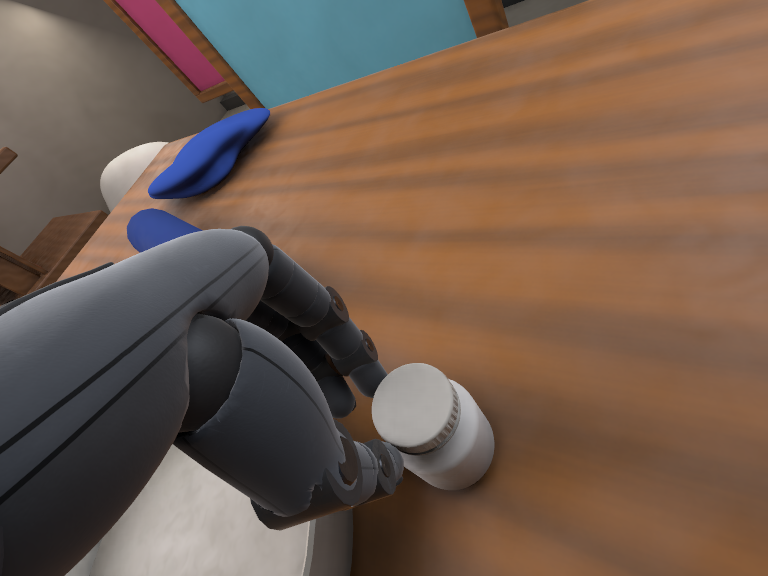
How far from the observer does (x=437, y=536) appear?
19.1 cm

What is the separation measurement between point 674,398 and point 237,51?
1957 mm

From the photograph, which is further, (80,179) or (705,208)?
(80,179)

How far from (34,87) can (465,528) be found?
3.54 m

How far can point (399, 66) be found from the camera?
48.2cm

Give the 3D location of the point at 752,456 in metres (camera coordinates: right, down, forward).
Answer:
(0.137, 0.063, 0.151)

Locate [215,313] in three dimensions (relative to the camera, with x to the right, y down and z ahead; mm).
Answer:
(-38, 6, 91)

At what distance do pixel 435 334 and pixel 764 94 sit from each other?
0.23m

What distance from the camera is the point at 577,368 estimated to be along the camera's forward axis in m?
0.20

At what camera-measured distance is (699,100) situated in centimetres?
24.6

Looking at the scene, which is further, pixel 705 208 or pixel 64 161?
pixel 64 161

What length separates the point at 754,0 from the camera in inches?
10.45

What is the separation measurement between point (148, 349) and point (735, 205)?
0.849 feet

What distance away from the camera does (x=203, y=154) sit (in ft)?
1.77

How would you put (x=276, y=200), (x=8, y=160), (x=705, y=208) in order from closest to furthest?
(x=705, y=208)
(x=276, y=200)
(x=8, y=160)

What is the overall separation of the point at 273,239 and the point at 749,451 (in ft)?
1.24

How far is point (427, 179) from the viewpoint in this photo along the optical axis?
339mm

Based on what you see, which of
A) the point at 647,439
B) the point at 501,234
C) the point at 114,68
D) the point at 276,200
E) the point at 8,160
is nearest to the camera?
the point at 647,439

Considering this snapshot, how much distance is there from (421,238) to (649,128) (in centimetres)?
16.0

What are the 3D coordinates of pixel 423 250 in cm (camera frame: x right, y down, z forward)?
(2.9, -2.7, 29.7)

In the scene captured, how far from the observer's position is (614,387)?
0.19 m

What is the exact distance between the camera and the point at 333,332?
0.545 ft

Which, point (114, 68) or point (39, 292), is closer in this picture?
point (39, 292)
